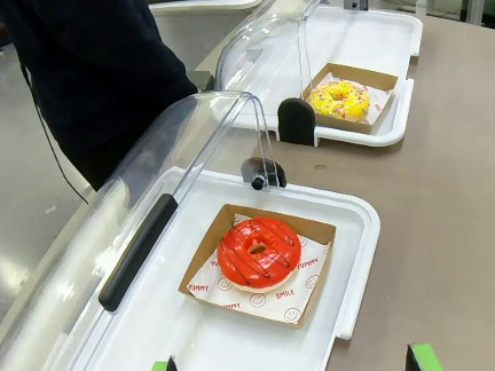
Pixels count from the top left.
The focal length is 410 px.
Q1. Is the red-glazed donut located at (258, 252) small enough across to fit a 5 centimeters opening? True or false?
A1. false

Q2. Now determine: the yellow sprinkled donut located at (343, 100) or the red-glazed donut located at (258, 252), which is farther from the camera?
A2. yellow sprinkled donut

